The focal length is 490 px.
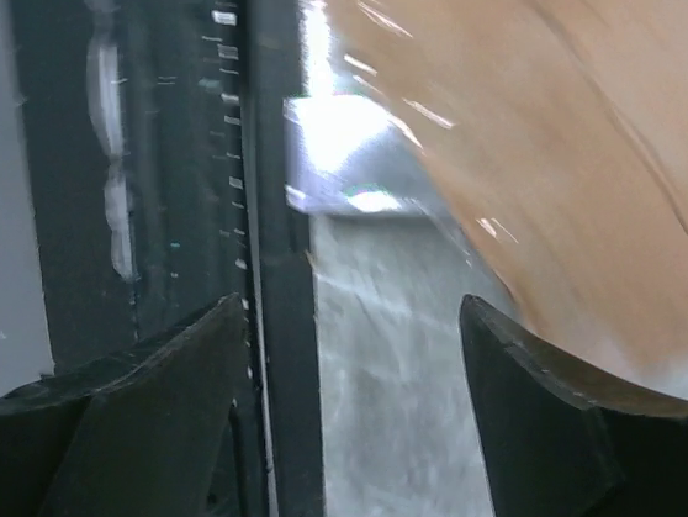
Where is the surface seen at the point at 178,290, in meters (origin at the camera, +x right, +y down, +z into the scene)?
(-0.087, 0.017, 0.259)

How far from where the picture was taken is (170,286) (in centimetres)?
25.9

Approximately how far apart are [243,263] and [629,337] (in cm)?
18.0

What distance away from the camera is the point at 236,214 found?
0.818 ft

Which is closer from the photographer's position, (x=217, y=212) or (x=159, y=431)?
(x=159, y=431)

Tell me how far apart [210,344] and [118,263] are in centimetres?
16.3

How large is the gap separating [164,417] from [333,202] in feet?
0.518

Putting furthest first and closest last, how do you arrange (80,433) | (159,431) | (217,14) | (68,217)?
(68,217) > (217,14) > (159,431) > (80,433)

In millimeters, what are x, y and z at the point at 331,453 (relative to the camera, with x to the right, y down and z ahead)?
(-7, 104, 262)

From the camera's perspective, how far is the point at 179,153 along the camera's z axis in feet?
0.816

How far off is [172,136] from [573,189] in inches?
7.76

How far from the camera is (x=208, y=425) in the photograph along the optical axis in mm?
121

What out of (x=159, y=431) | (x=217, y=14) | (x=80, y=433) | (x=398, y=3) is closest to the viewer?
(x=80, y=433)

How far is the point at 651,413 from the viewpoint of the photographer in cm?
5.8

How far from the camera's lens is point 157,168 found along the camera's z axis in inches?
9.90

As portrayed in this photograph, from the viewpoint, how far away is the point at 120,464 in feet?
0.263

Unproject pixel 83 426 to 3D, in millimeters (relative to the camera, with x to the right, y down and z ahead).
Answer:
(-37, 24, 70)

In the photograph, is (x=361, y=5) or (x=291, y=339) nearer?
(x=361, y=5)

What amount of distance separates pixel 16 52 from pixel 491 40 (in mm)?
248

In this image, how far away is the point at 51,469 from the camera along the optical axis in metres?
0.064

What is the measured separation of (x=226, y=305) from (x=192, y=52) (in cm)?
16.1

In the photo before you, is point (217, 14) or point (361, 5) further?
point (217, 14)

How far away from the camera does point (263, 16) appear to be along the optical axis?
235 millimetres
